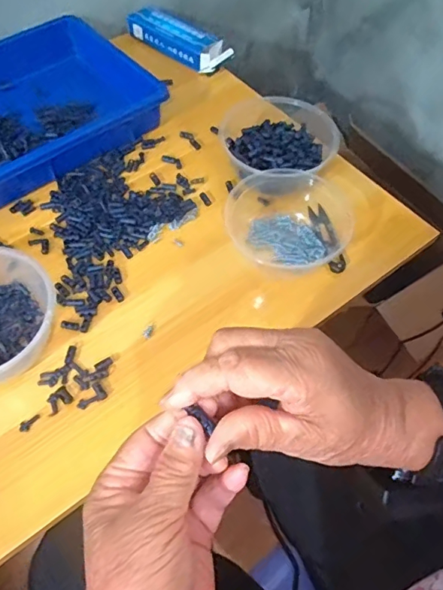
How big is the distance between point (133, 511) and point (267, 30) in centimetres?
101.3

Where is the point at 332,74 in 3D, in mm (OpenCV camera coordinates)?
(254, -506, 1100)

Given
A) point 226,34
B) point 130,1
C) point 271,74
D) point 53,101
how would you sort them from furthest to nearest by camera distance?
point 271,74, point 226,34, point 130,1, point 53,101

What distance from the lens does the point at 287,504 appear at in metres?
0.442

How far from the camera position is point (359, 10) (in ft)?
2.986

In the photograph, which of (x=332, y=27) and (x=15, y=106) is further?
(x=332, y=27)

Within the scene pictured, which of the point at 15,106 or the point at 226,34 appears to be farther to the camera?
the point at 226,34

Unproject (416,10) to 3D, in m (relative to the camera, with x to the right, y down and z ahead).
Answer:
(0.338, -0.495, 0.833)

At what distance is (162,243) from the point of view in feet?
1.848

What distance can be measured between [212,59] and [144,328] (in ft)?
1.527

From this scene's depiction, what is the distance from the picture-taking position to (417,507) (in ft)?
1.011

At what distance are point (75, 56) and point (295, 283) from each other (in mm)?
502

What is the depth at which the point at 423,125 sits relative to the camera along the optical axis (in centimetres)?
96.5

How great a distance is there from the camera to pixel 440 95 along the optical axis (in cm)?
88.5

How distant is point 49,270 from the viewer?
535 millimetres

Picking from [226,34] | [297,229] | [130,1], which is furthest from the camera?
[226,34]

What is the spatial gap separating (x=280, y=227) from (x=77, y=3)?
51.0cm

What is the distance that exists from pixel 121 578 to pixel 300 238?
418mm

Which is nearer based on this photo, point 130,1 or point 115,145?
point 115,145

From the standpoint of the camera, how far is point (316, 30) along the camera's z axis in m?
1.033

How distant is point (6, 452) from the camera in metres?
0.430

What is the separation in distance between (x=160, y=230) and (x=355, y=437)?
38.1 centimetres

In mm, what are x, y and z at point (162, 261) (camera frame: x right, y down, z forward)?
(-67, -38, 549)
